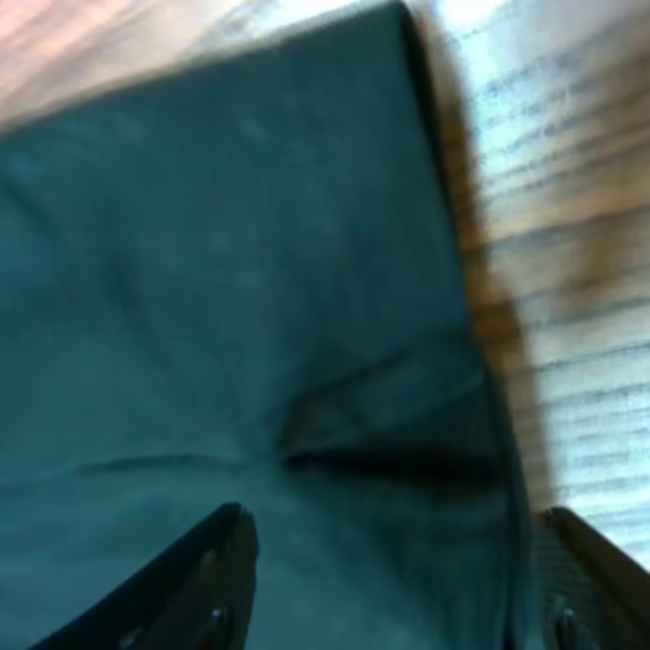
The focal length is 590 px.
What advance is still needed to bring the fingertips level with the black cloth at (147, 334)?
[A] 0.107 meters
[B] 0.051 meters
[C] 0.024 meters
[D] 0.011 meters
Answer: [B]
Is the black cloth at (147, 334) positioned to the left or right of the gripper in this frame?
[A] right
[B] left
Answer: [B]
